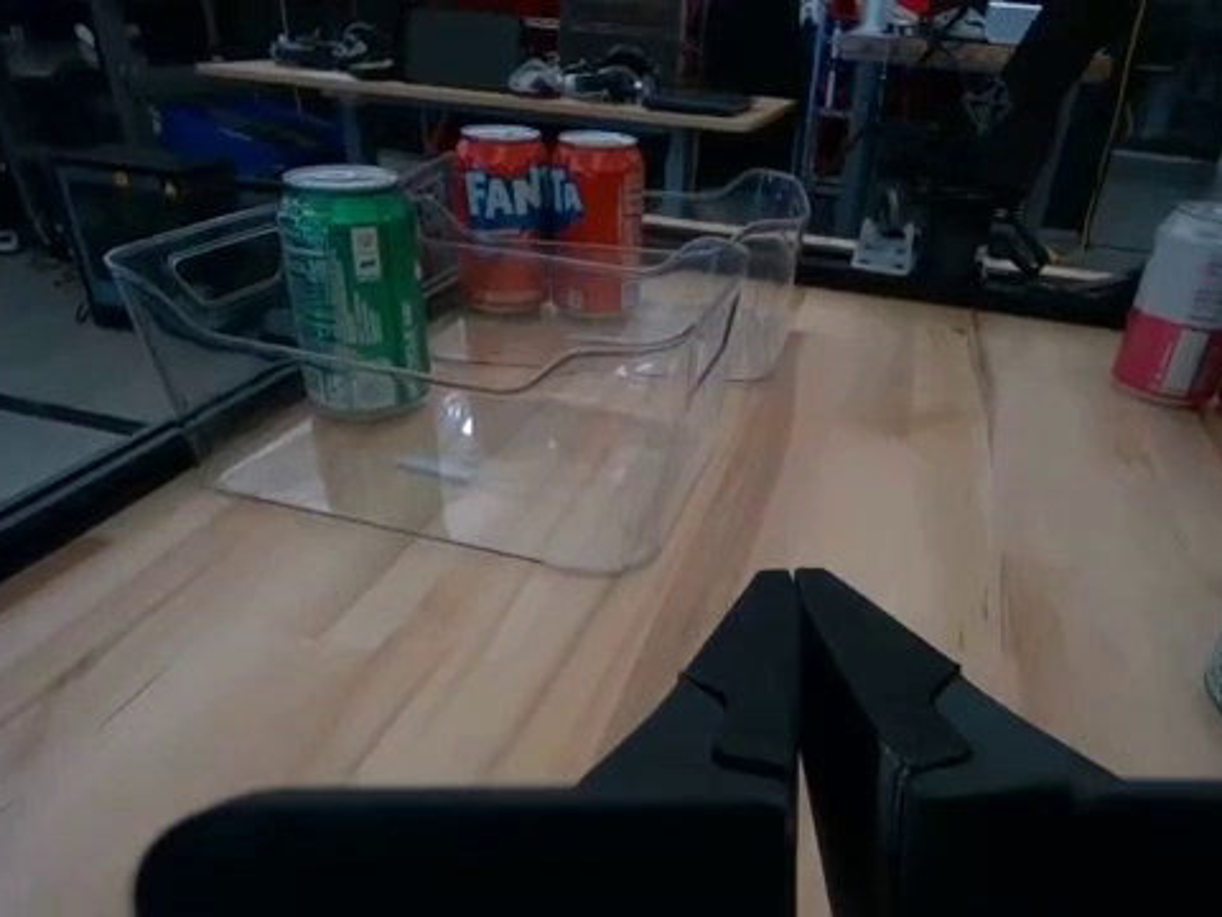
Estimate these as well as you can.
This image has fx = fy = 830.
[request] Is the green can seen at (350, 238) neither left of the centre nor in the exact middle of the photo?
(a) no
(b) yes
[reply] a
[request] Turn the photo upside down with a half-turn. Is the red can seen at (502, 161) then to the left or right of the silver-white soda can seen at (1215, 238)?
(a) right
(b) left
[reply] a
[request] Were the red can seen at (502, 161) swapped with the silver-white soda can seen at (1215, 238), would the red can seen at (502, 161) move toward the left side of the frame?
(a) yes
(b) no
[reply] b
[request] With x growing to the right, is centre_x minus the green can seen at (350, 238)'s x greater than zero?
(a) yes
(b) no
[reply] a
